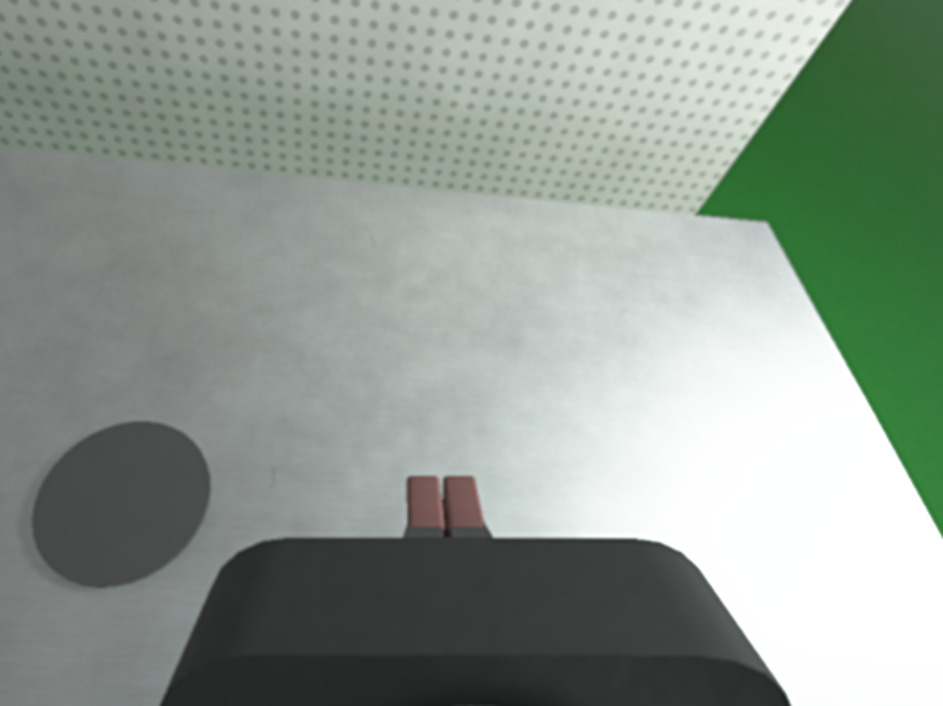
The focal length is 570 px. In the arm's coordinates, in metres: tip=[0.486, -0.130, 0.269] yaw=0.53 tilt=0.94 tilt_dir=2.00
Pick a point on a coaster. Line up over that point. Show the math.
Coaster: pixel (120, 503)
Going straight down, the gripper lands at: (378, 616)
Offset right in the picture ≈ -0.150 m
Offset up in the picture ≈ 0.054 m
Picture right, in the arm's axes = (cos(yaw), sin(yaw)) = (cos(0.53), sin(0.53)) = (0.863, 0.506)
Picture up, in the arm's axes = (-sin(yaw), cos(yaw)) = (-0.506, 0.863)
Move = offset right * picture right + offset up * picture up = -0.150 * (0.863, 0.506) + 0.054 * (-0.506, 0.863) = (-0.157, -0.029) m
New position = tip + move = (0.486, -0.130) + (-0.157, -0.029) = (0.329, -0.159) m
Length of the move = sqrt((-0.157)^2 + (-0.029)^2) = 0.160 m
Lined up before moving (within 0.02 m)? 0.160 >= 0.02, so no
